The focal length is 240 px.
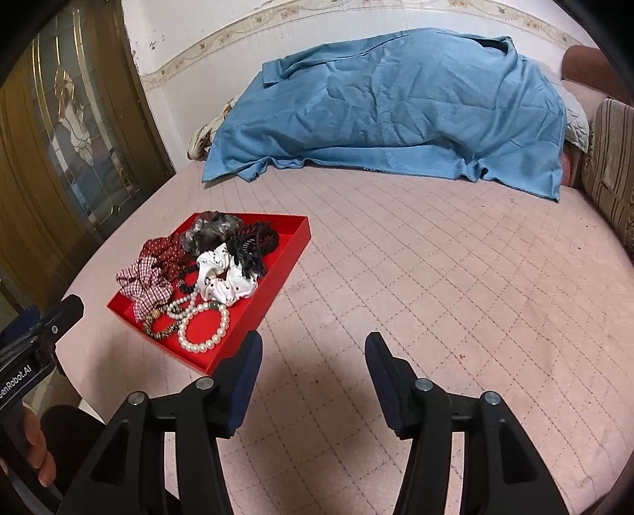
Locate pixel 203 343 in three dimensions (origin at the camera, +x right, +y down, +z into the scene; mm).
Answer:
(-116, 74, 232)

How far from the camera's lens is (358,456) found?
0.472 ft

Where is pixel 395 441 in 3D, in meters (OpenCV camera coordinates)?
(0.063, 0.128, 0.146)

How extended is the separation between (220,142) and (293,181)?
0.333 metres

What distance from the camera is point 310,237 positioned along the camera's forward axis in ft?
1.138

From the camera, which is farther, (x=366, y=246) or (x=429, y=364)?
(x=366, y=246)

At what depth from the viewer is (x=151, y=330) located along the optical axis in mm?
261

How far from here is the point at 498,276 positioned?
0.238 meters

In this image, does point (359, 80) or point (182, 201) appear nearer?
point (359, 80)

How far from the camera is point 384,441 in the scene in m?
0.148

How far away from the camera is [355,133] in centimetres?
48.6

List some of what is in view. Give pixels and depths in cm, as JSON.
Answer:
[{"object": "pink quilted mattress", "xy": [436, 277], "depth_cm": 25.9}, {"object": "blue blanket", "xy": [388, 106], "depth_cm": 42.0}, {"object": "dark hair clips", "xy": [253, 244], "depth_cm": 29.3}]

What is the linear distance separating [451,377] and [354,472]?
0.114 metres

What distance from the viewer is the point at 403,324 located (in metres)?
0.227

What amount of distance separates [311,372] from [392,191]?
34.4 cm

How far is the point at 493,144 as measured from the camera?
385 millimetres

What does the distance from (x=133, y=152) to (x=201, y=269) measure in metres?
1.106

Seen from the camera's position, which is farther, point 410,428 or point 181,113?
point 181,113
